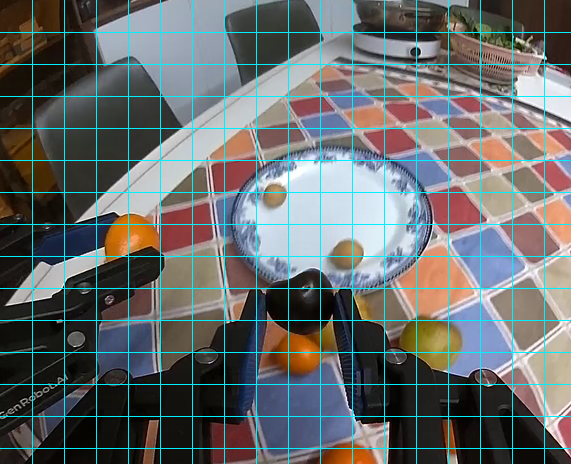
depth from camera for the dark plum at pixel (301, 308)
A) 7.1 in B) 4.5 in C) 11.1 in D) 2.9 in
B

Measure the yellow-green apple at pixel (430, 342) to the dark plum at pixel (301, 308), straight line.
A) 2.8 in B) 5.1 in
B

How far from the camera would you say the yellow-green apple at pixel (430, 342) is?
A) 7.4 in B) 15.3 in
A

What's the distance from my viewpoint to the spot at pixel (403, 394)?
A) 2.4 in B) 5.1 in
A

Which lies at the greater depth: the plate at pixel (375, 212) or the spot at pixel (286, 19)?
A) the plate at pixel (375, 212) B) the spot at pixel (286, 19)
B

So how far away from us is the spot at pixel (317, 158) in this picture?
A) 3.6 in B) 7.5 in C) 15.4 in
C

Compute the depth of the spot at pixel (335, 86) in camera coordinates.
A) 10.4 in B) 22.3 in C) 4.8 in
B

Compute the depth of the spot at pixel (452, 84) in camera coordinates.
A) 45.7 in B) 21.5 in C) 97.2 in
B

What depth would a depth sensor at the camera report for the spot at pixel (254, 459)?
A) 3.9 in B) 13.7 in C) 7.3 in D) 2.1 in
C

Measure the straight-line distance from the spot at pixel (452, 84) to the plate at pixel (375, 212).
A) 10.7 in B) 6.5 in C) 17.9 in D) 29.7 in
C

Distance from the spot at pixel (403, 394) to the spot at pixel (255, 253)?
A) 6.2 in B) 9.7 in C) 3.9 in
B

